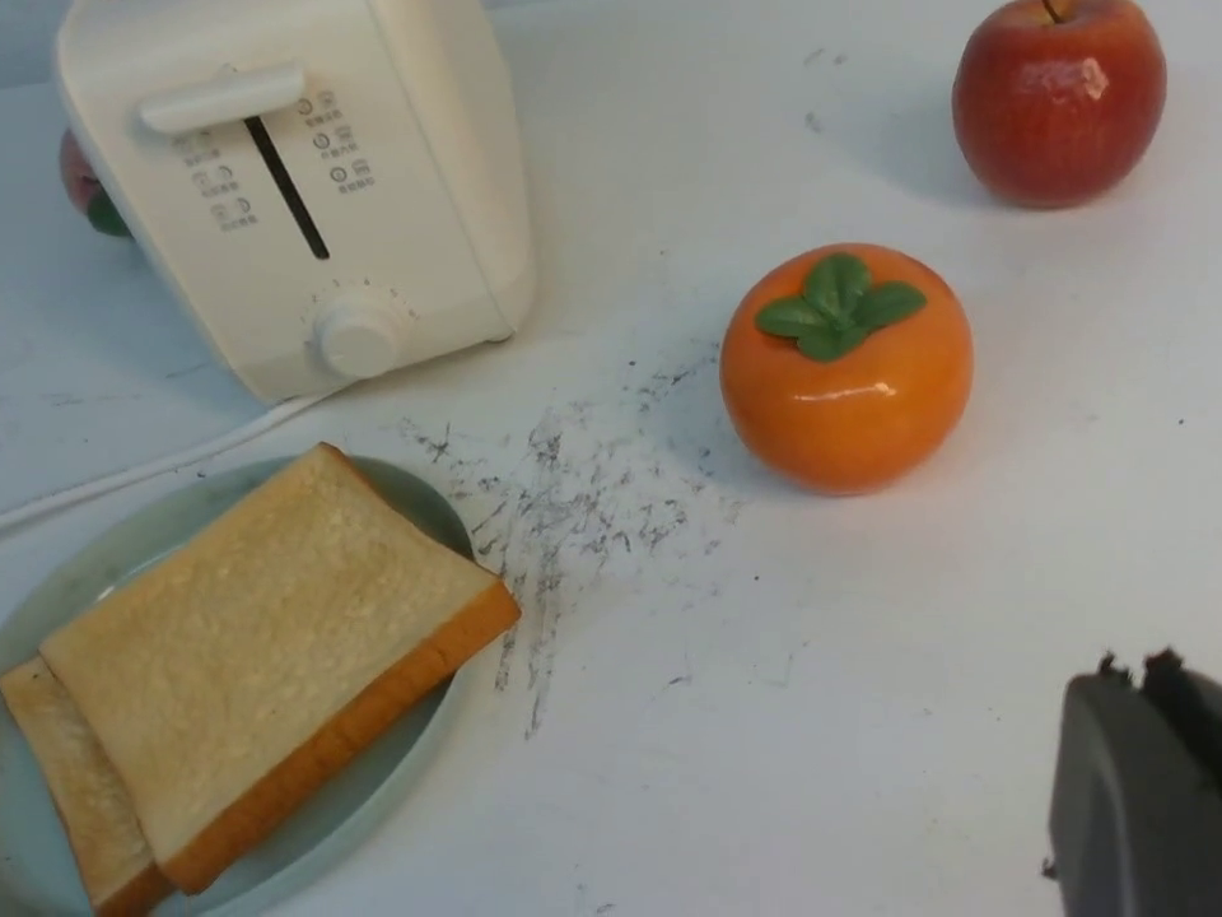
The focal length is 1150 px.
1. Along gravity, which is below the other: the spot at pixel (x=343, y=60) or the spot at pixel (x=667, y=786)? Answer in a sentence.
The one that's lower is the spot at pixel (x=667, y=786).
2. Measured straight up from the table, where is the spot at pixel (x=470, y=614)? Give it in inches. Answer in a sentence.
The spot at pixel (x=470, y=614) is 1.4 inches above the table.
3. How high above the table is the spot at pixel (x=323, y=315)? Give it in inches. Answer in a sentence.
Measured up from the table, the spot at pixel (x=323, y=315) is at 2.2 inches.
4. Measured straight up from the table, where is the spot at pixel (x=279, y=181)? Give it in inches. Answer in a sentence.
Measured up from the table, the spot at pixel (x=279, y=181) is at 4.3 inches.
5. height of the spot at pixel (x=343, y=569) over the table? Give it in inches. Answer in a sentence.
Relative to the table, the height of the spot at pixel (x=343, y=569) is 1.5 inches.
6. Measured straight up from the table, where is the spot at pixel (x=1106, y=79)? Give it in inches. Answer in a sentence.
The spot at pixel (x=1106, y=79) is 2.3 inches above the table.
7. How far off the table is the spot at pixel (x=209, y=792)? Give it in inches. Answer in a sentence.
The spot at pixel (x=209, y=792) is 1.4 inches above the table.
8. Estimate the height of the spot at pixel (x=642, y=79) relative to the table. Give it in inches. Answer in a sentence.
The spot at pixel (x=642, y=79) is 0.0 inches above the table.
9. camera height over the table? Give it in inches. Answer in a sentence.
The lens's height over the table is 10.9 inches.
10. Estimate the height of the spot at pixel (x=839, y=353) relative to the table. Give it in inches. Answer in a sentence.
The spot at pixel (x=839, y=353) is 2.2 inches above the table.
